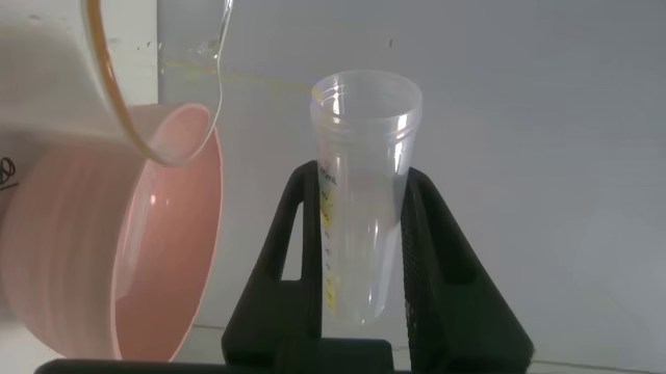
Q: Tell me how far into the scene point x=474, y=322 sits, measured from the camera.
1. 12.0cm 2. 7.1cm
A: 2
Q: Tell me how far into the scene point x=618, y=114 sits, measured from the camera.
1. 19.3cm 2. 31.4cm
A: 2
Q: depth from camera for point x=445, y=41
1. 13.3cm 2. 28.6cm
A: 2
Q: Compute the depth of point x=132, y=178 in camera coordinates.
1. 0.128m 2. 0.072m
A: 1
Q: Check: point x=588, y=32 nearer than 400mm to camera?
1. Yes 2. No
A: 1
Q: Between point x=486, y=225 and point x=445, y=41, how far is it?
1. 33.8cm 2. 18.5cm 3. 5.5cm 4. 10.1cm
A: 2
